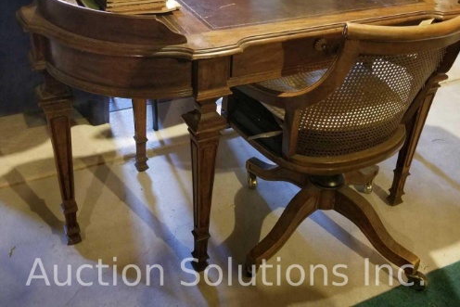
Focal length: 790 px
The width of the chair pedestal base is 2 feet.
